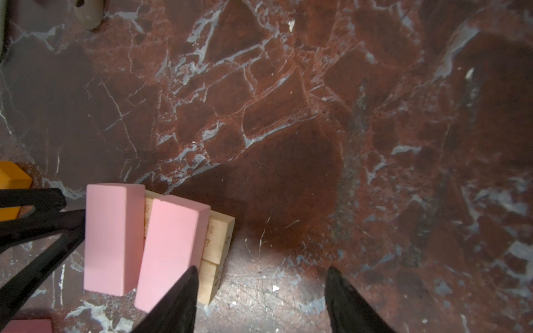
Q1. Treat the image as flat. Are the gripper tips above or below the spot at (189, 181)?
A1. below

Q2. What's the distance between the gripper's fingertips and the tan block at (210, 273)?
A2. approximately 3.6 centimeters

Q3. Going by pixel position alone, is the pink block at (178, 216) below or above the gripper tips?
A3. above

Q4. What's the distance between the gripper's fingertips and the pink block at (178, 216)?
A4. approximately 5.1 centimeters

